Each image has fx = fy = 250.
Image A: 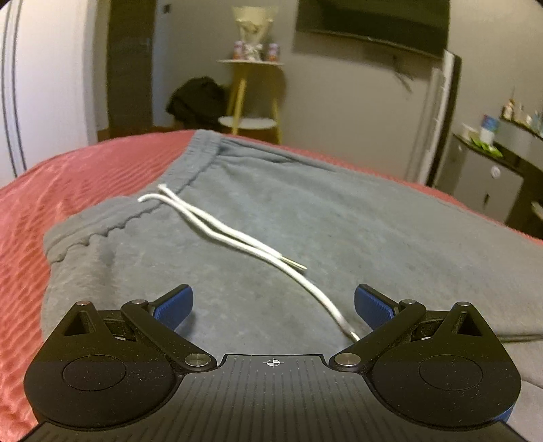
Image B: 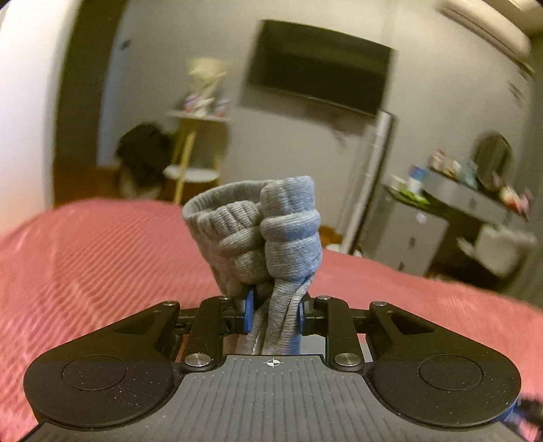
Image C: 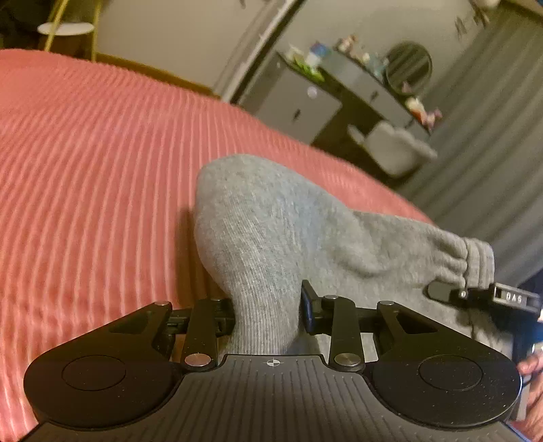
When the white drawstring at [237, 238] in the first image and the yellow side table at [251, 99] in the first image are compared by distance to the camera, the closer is the white drawstring.
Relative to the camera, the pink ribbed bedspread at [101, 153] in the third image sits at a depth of 209 mm.
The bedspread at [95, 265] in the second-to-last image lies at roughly 364 mm from the camera.
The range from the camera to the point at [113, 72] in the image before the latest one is 1747 mm.
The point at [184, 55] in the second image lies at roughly 1611 mm from the camera.
